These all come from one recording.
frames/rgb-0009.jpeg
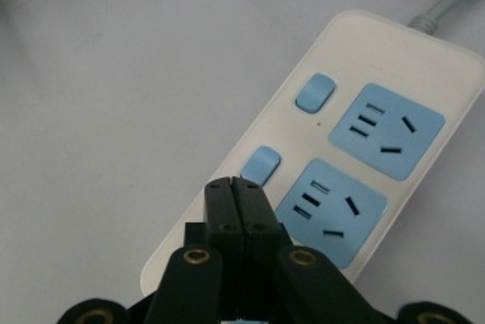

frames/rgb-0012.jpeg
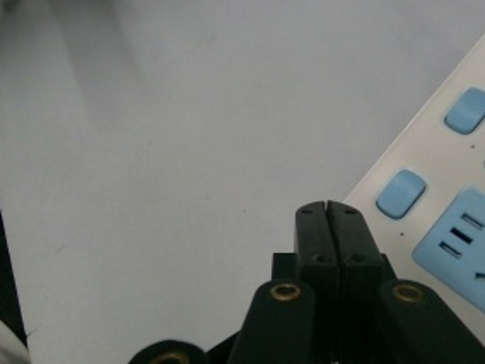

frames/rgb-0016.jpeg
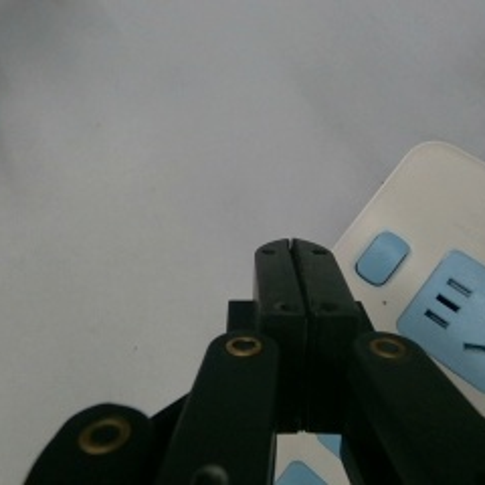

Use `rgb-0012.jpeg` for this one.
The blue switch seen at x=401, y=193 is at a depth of 135 millimetres.
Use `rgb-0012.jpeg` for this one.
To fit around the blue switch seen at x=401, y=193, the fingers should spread 12 millimetres.
